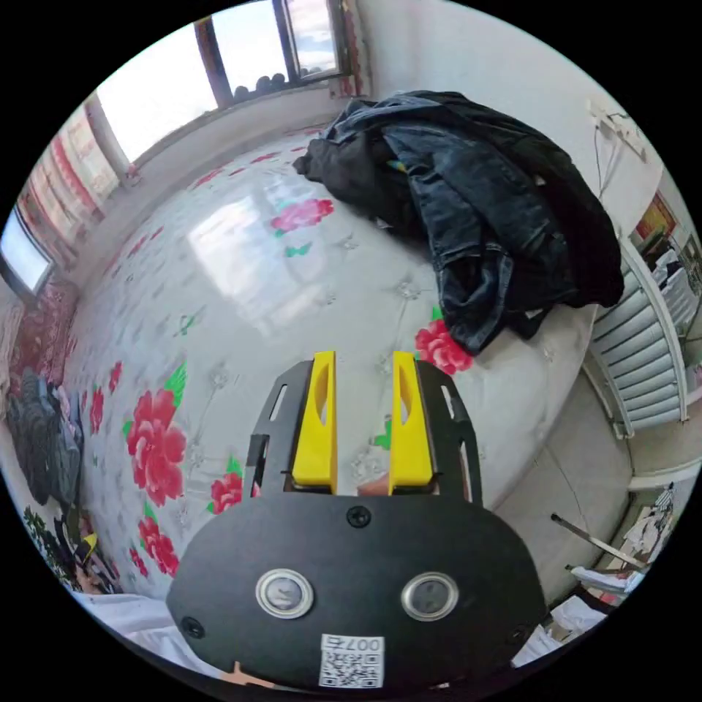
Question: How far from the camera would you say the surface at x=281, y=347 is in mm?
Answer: It's roughly 265 millimetres from the lens.

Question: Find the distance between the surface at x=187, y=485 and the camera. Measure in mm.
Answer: The camera is 201 millimetres from the surface at x=187, y=485.

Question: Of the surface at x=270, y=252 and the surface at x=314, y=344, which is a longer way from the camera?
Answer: Looks like the surface at x=270, y=252.

